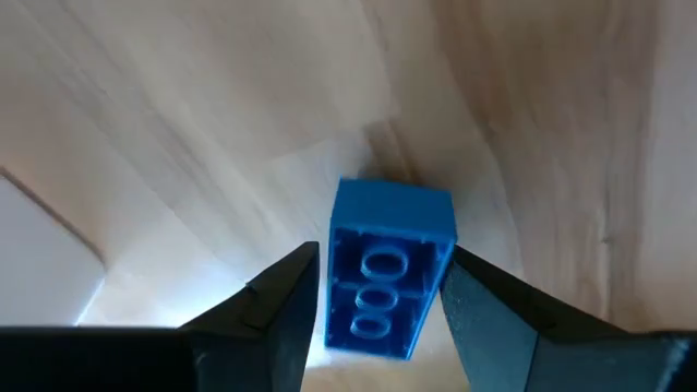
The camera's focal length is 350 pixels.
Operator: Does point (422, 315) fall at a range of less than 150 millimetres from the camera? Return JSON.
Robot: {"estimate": true}
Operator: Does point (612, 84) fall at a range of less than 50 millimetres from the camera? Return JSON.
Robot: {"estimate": false}
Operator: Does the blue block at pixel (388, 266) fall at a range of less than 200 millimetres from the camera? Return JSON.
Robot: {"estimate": true}
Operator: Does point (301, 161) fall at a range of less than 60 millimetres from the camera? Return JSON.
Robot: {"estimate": false}
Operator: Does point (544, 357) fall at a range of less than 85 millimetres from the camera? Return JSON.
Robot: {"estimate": true}
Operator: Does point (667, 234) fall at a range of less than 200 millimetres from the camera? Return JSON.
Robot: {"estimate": true}
